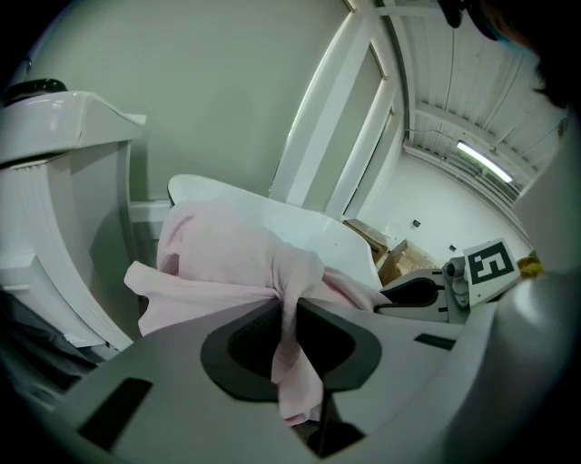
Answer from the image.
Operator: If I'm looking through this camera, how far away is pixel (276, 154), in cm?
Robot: approximately 87.3 cm
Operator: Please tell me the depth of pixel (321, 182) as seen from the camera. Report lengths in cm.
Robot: approximately 139.9 cm
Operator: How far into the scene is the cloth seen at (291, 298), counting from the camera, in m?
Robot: approximately 0.097 m
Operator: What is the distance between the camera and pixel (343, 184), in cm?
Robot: approximately 160.4 cm
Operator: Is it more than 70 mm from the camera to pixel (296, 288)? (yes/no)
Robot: yes
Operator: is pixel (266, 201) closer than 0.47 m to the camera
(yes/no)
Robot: no
